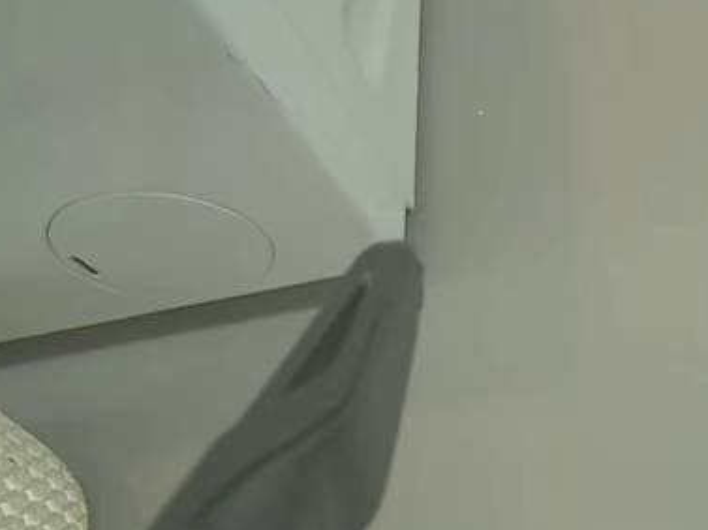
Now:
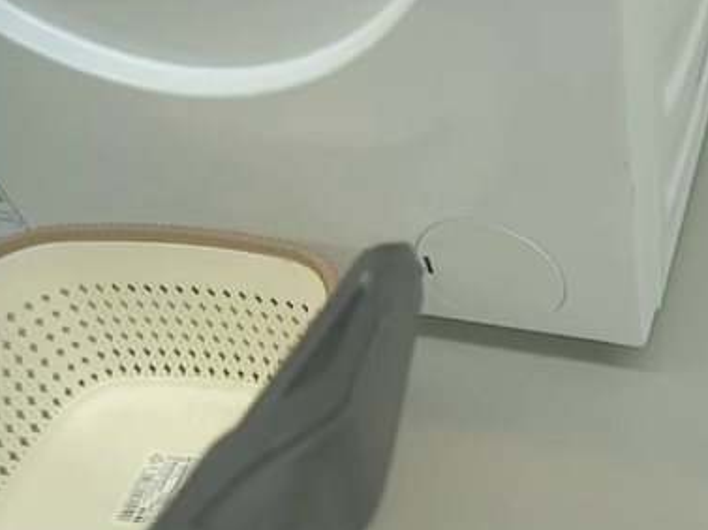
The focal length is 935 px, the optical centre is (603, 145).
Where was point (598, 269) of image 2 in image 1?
[290, 197]
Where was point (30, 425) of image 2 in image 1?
out of view
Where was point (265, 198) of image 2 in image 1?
out of view
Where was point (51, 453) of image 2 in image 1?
out of view
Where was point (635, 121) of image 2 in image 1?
out of view
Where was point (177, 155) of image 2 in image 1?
out of view
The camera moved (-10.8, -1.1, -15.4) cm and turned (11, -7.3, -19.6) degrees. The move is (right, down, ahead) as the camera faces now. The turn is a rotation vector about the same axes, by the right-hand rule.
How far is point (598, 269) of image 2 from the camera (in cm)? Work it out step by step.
Same point in image 1: (290, 197)
Lens distortion: small
Without the rotation = (290, 197) rotated by (-11, 7.3, 19.6) degrees = (382, 285)
Parallax in x = 382 - 598 = -216 px
Pixels from centre = 382 - 603 = -221 px
Depth = (focal length * move right - pixels from centre * move ahead) / parallax = (935 * (-10.8) - (-221) * (-15.4)) / (-216) = (-10098 - 3403.4) / (-216) = -13501.4 / (-216) = 62.5 cm
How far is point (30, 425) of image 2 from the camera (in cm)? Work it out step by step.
Same point in image 1: out of view, so can't triangulate
Depth by eye: about 66.3 cm
